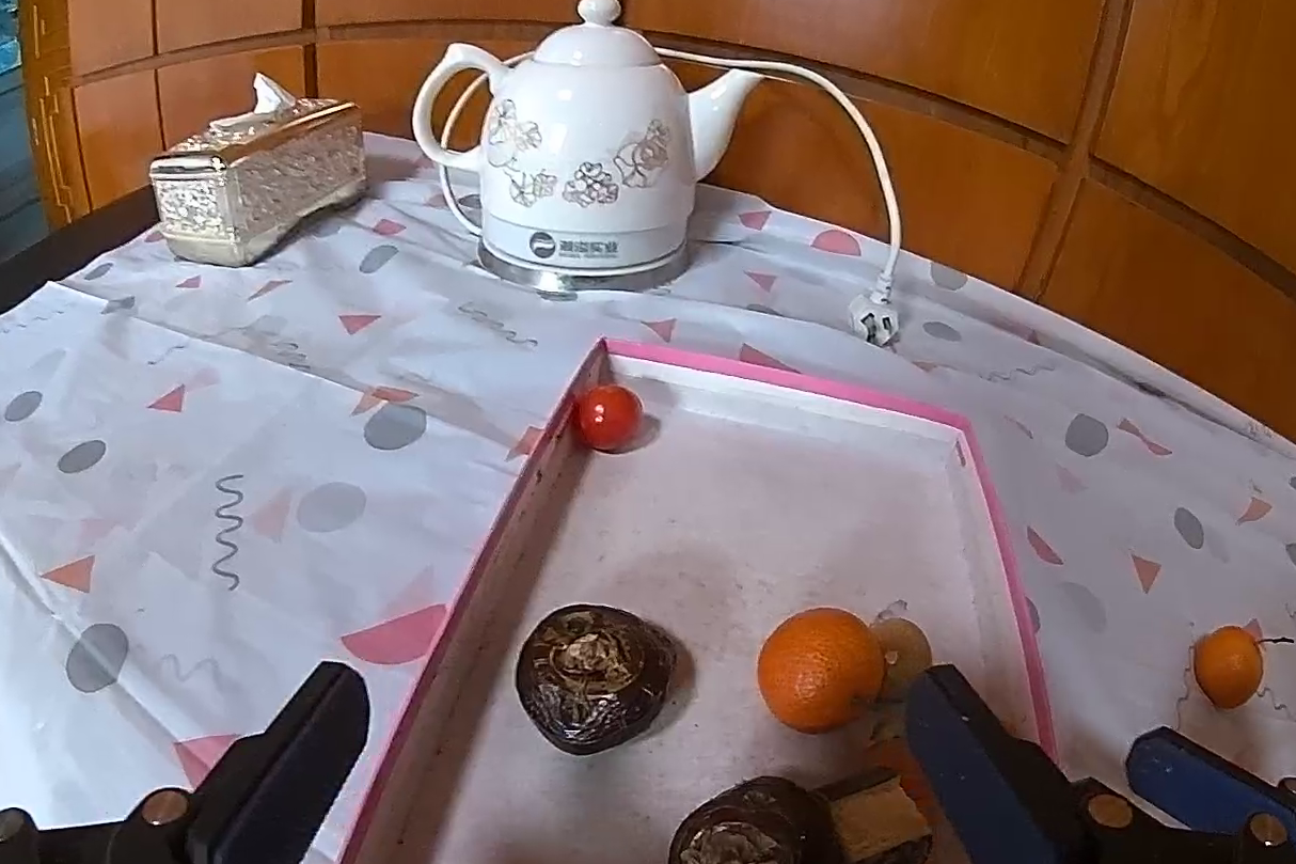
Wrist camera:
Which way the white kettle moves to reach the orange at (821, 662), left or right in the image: right.
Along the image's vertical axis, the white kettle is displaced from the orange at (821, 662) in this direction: up.
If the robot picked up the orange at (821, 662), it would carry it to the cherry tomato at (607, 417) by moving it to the left in the frame.
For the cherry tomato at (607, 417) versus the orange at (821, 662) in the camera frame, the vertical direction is up.
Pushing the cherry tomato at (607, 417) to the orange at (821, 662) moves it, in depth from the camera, closer
